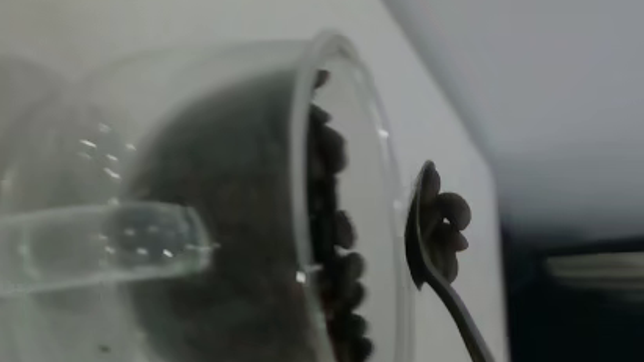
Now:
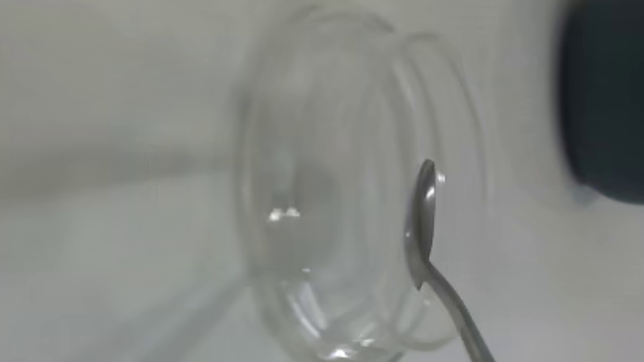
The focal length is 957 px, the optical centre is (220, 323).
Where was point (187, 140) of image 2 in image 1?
out of view
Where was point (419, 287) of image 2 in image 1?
out of view
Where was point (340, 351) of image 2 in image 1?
out of view
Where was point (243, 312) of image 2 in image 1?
out of view
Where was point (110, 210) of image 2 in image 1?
out of view
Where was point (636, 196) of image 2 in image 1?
out of view
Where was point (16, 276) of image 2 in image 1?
out of view
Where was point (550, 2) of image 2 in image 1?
out of view
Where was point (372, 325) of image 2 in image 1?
out of view
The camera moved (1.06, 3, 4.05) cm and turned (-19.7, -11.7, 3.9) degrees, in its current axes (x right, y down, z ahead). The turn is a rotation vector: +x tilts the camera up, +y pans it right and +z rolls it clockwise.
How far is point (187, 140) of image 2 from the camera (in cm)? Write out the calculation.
Same point in image 1: out of view, so can't triangulate
Estimated depth: about 19.5 cm
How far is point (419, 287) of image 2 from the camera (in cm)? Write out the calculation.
Same point in image 1: out of view, so can't triangulate
Estimated depth: about 28.1 cm
